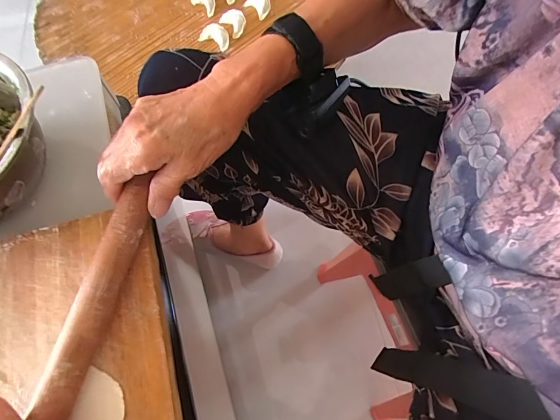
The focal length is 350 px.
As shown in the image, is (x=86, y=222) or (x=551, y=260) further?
(x=86, y=222)

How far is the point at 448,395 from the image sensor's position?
30.6 cm

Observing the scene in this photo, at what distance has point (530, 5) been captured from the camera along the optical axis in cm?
20.5

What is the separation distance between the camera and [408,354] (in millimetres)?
374

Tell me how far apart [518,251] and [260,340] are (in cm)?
57.9

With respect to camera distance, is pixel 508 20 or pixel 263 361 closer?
pixel 508 20

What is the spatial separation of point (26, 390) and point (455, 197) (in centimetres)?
34.5

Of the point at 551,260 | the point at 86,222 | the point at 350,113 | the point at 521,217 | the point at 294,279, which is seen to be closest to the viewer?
the point at 551,260

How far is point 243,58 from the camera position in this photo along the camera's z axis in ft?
0.910

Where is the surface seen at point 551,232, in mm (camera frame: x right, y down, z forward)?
(151, 12, 196)

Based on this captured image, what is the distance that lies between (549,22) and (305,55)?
0.159 metres

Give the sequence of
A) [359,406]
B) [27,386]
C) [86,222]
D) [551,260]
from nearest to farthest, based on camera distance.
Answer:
[551,260]
[27,386]
[86,222]
[359,406]

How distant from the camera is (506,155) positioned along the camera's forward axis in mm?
222

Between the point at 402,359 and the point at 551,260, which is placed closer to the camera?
the point at 551,260

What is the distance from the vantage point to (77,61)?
0.402 m

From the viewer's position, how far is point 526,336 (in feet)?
0.676

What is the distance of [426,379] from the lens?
12.98 inches

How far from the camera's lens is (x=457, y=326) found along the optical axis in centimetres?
31.6

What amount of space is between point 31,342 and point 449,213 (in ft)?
1.091

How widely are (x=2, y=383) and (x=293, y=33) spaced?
13.41 inches

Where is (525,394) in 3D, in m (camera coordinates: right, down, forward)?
(0.182, 0.137, 0.264)

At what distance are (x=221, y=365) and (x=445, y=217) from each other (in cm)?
54.4

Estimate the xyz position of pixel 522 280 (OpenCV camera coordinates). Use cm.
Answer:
(15.1, 4.4, 22.0)
